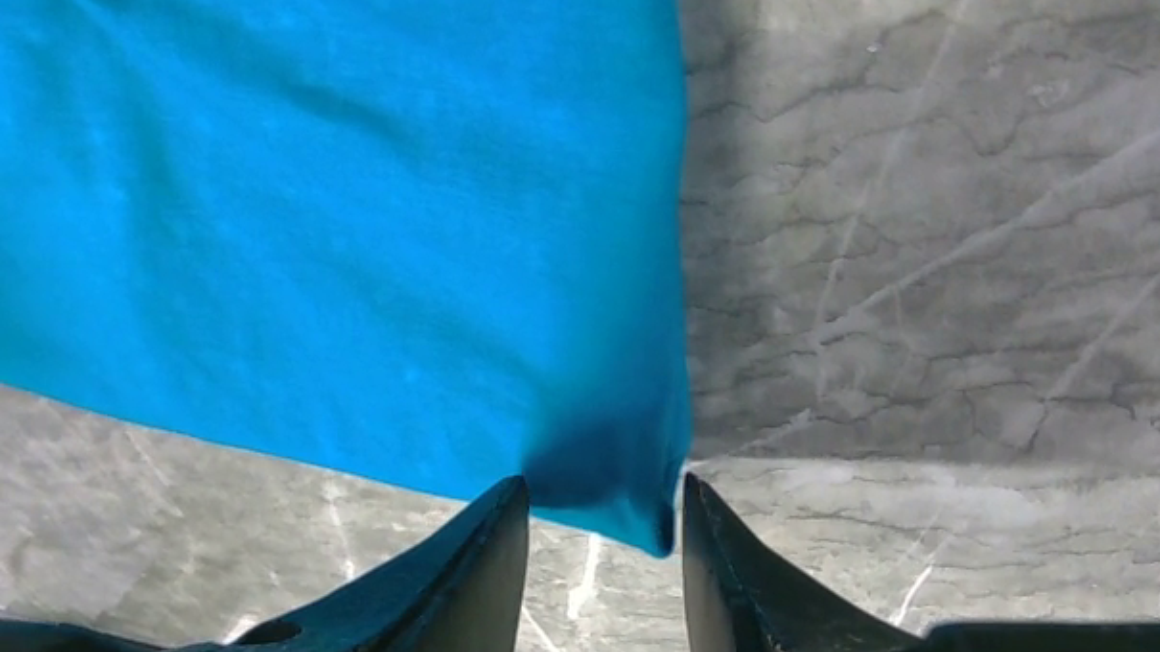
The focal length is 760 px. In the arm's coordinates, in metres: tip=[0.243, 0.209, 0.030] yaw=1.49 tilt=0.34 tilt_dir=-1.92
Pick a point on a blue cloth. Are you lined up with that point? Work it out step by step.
Blue cloth: pixel (338, 204)
Spot straight below the gripper: (612, 475)
Gap right in the picture: about -0.051 m
Gap up in the picture: about 0.050 m
Picture right, in the arm's axes = (cos(yaw), sin(yaw)) = (cos(1.49), sin(1.49)) = (0.081, 0.997)
Picture up, in the arm's axes = (-sin(yaw), cos(yaw)) = (-0.997, 0.081)
Move = gap right * picture right + gap up * picture up = -0.051 * (0.081, 0.997) + 0.050 * (-0.997, 0.081) = (-0.054, -0.047) m
New position = tip + move = (0.243, 0.209) + (-0.054, -0.047) = (0.189, 0.162) m
Length of the move = sqrt((-0.054)^2 + (-0.047)^2) = 0.072 m
Lined up (within 0.02 m)? 0.072 >= 0.02, so no
